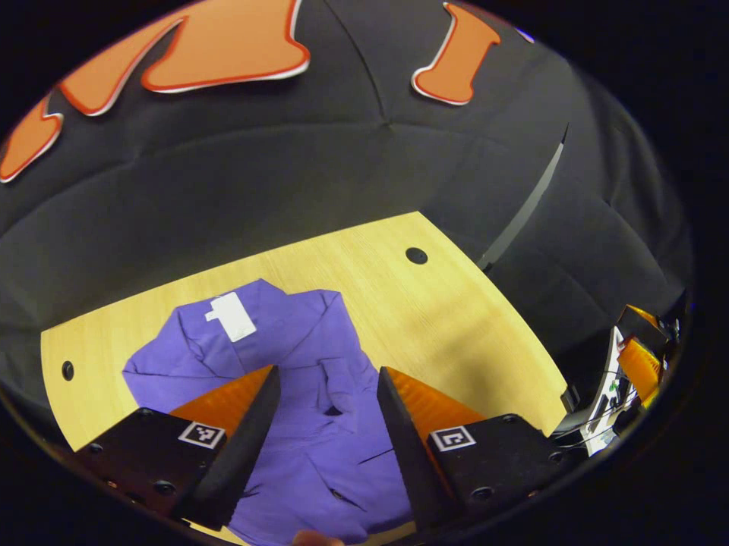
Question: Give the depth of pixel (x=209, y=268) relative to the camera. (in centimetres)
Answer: 41.9

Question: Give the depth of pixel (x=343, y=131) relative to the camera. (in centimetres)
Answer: 27.3

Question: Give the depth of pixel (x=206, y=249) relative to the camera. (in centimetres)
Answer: 35.7

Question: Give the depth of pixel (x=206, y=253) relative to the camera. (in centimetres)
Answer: 36.7

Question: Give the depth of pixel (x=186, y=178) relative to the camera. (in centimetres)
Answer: 21.0

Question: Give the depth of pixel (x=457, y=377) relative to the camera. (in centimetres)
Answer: 37.9

